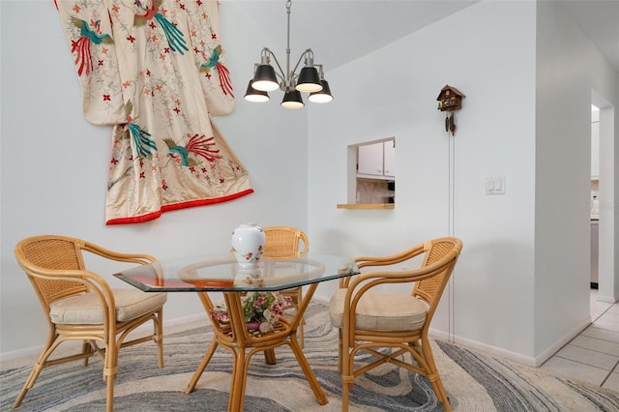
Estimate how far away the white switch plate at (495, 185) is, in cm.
228.8
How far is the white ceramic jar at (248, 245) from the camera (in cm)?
179.5
